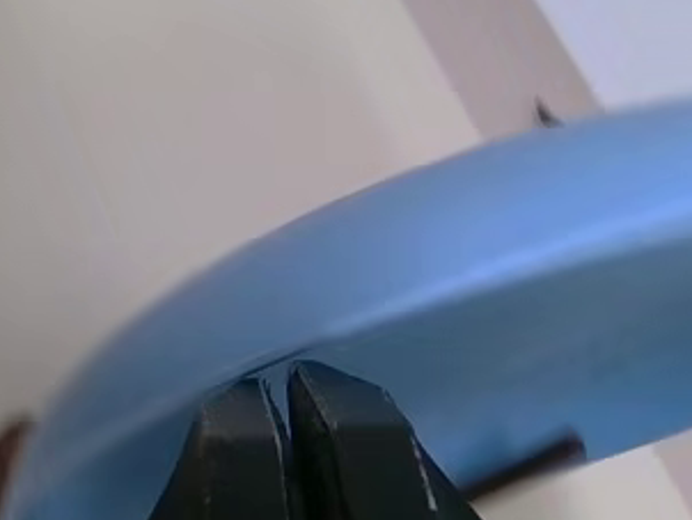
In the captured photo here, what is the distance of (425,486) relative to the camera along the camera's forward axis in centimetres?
7.1

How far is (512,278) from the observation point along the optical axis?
8.6 cm

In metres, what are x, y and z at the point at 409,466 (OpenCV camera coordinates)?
(0.005, 0.016, 0.072)

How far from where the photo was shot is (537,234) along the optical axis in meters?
0.086

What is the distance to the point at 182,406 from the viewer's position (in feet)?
0.293

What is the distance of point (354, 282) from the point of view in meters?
0.087

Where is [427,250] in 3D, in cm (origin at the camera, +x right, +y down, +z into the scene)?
(0.7, -0.1, 8.7)

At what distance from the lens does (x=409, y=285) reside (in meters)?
0.086

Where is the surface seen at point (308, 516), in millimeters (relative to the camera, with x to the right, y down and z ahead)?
(-3, 21, 73)

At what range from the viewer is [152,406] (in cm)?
9.1

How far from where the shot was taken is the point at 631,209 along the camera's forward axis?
8.9cm

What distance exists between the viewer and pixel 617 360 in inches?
7.20
